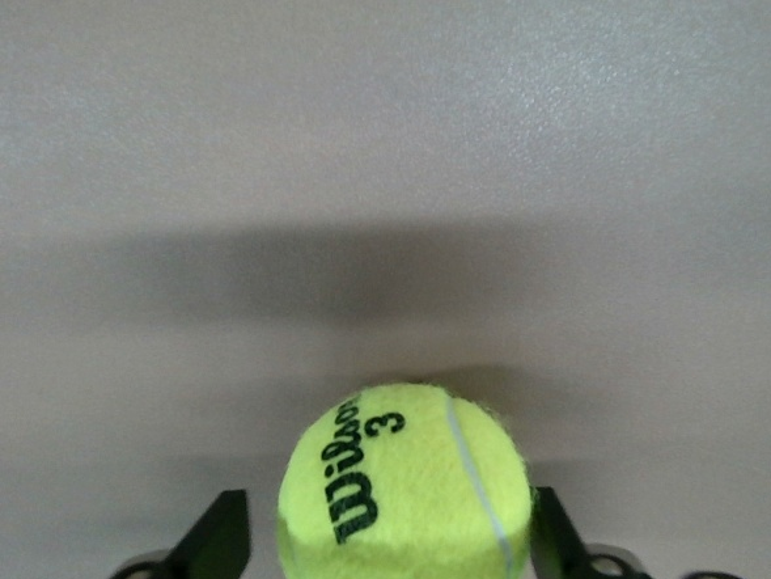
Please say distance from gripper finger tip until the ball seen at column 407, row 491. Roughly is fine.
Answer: I'd put it at 6 centimetres.
